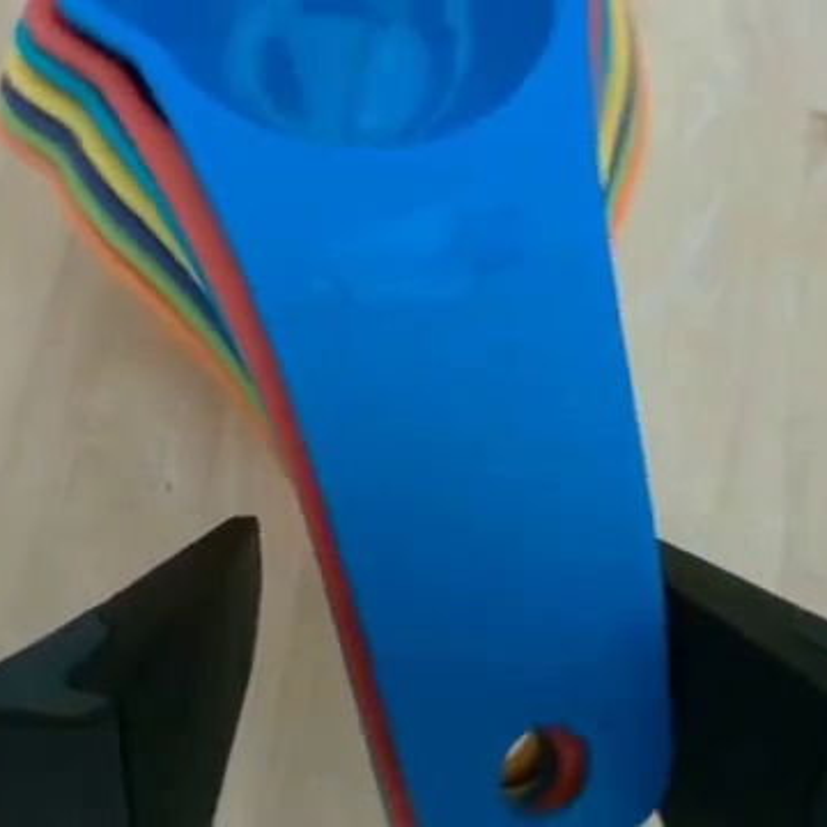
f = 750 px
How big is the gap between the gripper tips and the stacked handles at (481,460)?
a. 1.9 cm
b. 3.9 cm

b. 3.9 cm

